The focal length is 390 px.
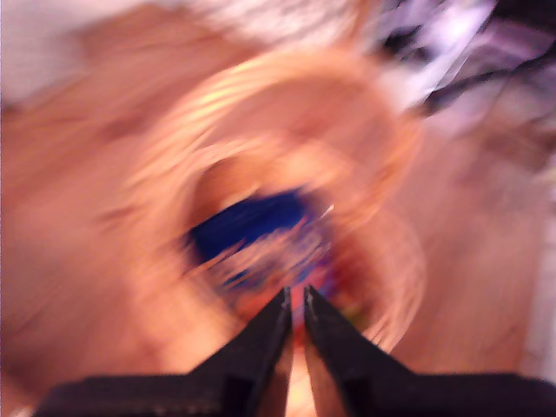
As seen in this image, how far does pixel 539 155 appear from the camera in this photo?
0.536 meters

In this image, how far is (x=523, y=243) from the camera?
1.458 feet

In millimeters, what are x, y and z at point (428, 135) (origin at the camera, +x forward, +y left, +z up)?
(541, -198, 106)

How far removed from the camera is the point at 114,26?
628mm

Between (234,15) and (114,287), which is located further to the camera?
(234,15)

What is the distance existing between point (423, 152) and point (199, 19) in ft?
1.413

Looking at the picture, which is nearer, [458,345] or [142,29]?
[458,345]

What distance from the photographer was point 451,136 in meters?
0.543

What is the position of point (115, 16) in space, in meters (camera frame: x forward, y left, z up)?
(0.644, 0.275, 0.320)

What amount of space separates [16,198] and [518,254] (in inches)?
21.58

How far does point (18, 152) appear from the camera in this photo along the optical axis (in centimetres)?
46.1

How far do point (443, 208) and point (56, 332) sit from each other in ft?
1.380

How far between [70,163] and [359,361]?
465mm

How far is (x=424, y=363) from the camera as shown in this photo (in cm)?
35.6

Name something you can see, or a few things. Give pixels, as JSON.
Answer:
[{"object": "blue bag", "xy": [251, 221]}, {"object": "basket", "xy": [217, 96]}]

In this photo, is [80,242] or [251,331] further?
[80,242]

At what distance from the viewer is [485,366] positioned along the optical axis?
1.173ft

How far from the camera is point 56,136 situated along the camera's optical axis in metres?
0.479
